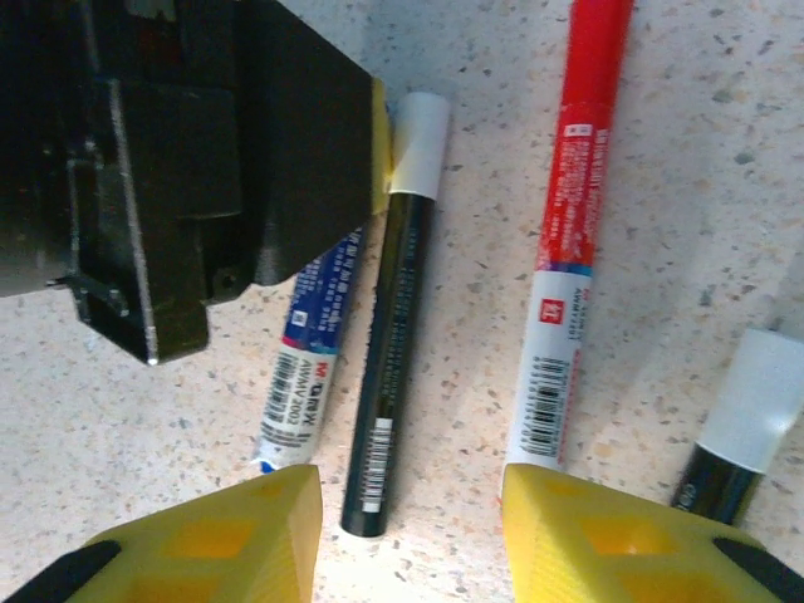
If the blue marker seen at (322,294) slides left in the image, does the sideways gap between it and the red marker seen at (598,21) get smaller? no
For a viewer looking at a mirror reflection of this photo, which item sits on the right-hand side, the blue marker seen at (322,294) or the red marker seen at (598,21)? the blue marker
